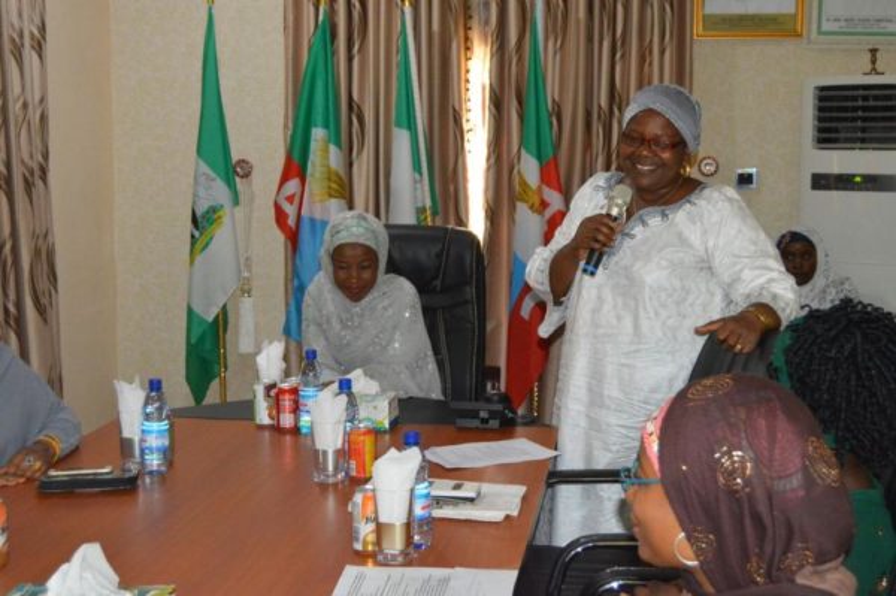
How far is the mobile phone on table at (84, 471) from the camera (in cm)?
239.5
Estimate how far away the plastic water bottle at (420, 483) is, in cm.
205.1
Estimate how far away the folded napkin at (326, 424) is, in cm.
243.6
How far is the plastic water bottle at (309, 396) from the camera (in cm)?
285.9
